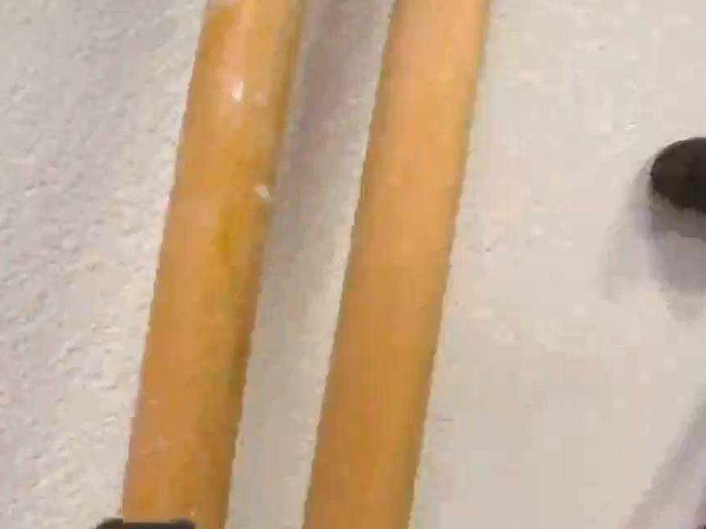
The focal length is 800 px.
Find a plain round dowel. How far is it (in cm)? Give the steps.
Location: (361, 487)
Edges: (324, 395), (425, 411)
Size in the image = sqrt((425 - 324)^2 + (411 - 395)^2) = 102 px
True size: about 2.9 cm
Depth = focal length * true size / size in the image = 800 * 2.9 / 102 = 22.7 cm
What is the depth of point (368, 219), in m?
0.229
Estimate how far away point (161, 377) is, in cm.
17.6
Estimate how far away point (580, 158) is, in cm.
36.2
